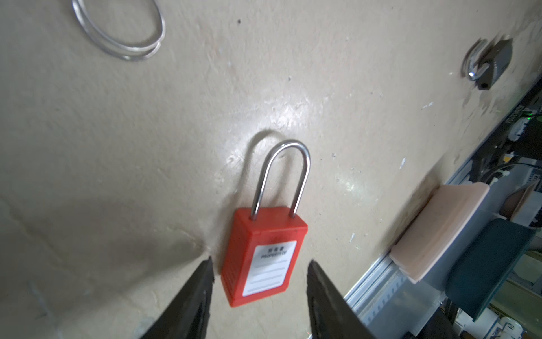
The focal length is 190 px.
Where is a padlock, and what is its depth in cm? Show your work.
Pixel: (265, 243)
Edges: (241, 305), (299, 141)
Size in pixels = √((299 − 241)² + (305 − 141)²) = 174 px
Actual size ≈ 8.9 cm
Depth = focal length × actual size / size in pixels = 190 × 8.9 / 174 = 9.7 cm
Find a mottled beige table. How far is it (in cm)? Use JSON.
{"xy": [117, 147], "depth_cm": 7.1}
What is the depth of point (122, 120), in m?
0.07
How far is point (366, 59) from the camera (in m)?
0.11
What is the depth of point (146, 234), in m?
0.09
